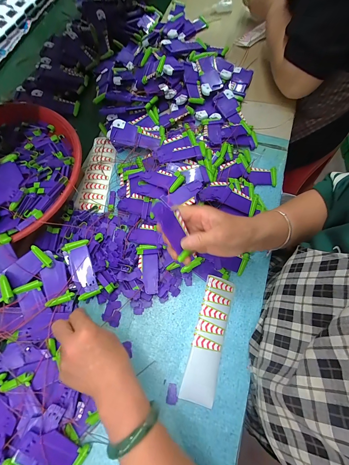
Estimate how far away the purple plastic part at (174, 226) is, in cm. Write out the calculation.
Opposite edges: (158, 200), (188, 256)
Real span ≈ 8.5 cm
Apparent span = sqrt((188 - 158)^2 + (256 - 200)^2) = 64 px
Focal length ≈ 220 px
Distance = focal length * real span / apparent span = 220 * 8.5 / 64 = 29.2 cm
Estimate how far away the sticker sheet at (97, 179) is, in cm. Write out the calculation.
Opposite edges: (103, 136), (89, 209)
Real span ≈ 16.5 cm
Apparent span = sqrt((103 - 89)^2 + (209 - 136)^2) = 74 px
Distance = focal length * real span / apparent span = 220 * 16.5 / 74 = 49.1 cm
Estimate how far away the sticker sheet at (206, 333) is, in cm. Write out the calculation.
Opposite edges: (224, 279), (194, 403)
Real span ≈ 21.3 cm
Apparent span = sqrt((224 - 194)^2 + (403 - 279)^2) = 128 px
Distance = focal length * real span / apparent span = 220 * 21.3 / 128 = 36.6 cm
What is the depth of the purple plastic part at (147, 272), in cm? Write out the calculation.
Opposite edges: (146, 244), (150, 295)
Real span ≈ 9.2 cm
Apparent span = sqrt((150 - 146)^2 + (295 - 244)^2) = 51 px
Distance = focal length * real span / apparent span = 220 * 9.2 / 51 = 39.7 cm
